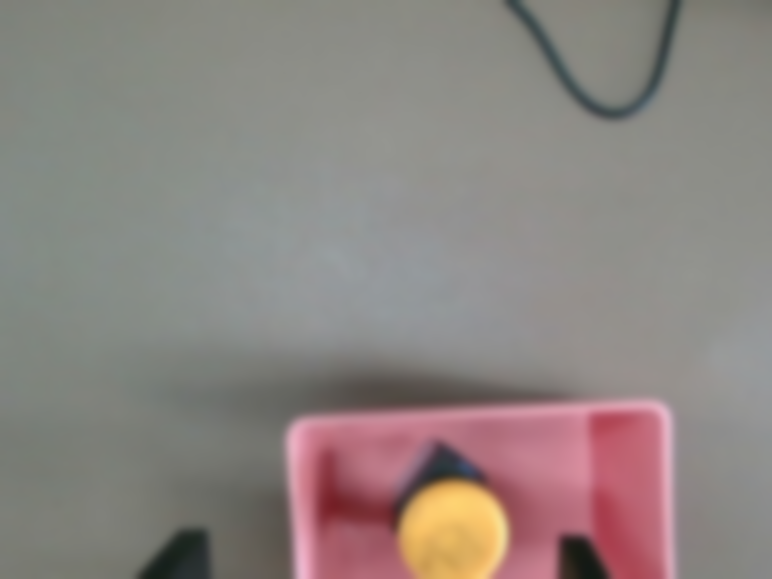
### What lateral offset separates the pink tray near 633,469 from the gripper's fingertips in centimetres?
right: 10.0 centimetres

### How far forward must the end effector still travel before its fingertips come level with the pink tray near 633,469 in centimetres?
8.9 centimetres

